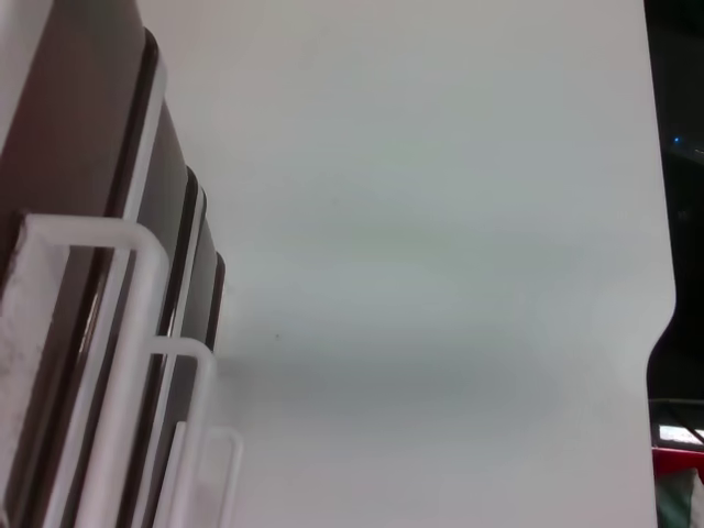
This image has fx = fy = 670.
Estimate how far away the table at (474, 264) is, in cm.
45.3
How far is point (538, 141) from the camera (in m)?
0.50
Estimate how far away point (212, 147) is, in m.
0.47
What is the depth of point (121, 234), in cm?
17.7
